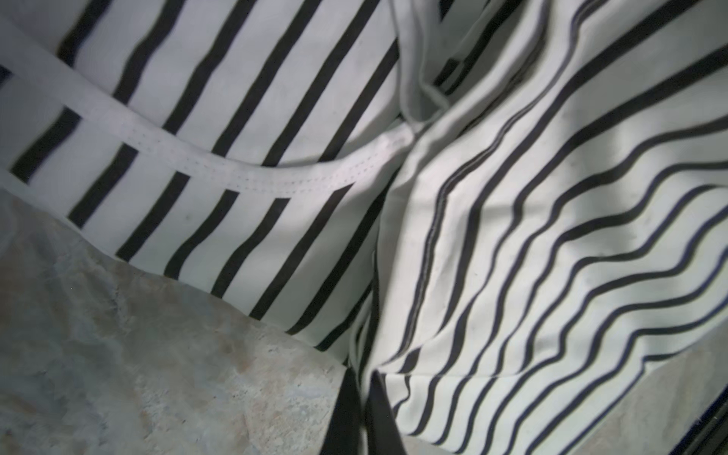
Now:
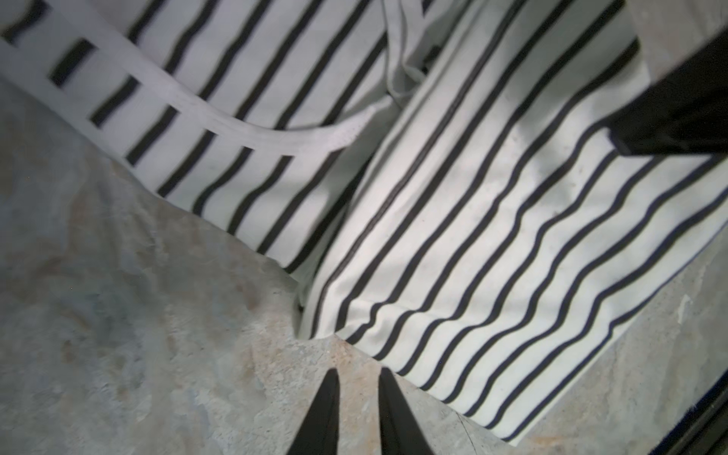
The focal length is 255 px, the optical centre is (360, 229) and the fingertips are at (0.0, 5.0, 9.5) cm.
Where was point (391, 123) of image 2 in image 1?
[406, 154]
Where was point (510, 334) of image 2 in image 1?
[538, 374]
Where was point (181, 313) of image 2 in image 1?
[156, 383]
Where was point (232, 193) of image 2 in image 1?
[216, 249]
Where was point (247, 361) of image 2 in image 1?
[240, 429]
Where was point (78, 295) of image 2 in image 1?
[17, 375]
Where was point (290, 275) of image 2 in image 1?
[292, 336]
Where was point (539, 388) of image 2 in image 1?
[568, 429]
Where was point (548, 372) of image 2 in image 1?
[579, 412]
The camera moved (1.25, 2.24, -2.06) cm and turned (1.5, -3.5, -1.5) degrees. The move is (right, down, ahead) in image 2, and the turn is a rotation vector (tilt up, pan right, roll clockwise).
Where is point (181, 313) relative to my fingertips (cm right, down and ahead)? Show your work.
In image 1: (156, 383)
Lens distortion: small
Corrected for the turn = (156, 383) rotated by (-1.5, 3.5, 1.5) degrees = (174, 380)
Parallax in y = 380 - 313 = 67 px
Pixels from centre = 380 - 229 = 151 px
Depth = (focal length * move down - pixels from centre * move ahead) / parallax = (255 * 2.24 - 151 * (-2.06)) / 67 = (571.2 - (-311.06)) / 67 = 882.26 / 67 = 13.2 cm
Right of the camera ~ -9.3 cm
Down from the camera ~ 4.0 cm
From the fingertips = (right, down, depth) - fingertips = (-9.3, 4.0, 13.2) - (0.0, 5.0, 9.5) = (-9.3, -1.0, 3.7) cm
Between the fingers? no
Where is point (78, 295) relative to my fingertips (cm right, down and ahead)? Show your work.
In image 1: (17, 375)
Lens distortion: small
Corrected for the turn = (17, 375) rotated by (-1.5, 3.5, 1.5) degrees = (50, 364)
Parallax in y = 364 - 295 = 69 px
Pixels from centre = 364 - 229 = 135 px
Depth = (focal length * move down - pixels from centre * move ahead) / parallax = (255 * 2.24 - 135 * (-2.06)) / 69 = (571.2 - (-278.1)) / 69 = 849.3 / 69 = 12.3 cm
Right of the camera ~ -13.6 cm
Down from the camera ~ 2.9 cm
From the fingertips = (right, down, depth) - fingertips = (-13.6, 2.9, 12.3) - (0.0, 5.0, 9.5) = (-13.6, -2.1, 2.8) cm
Between the fingers? no
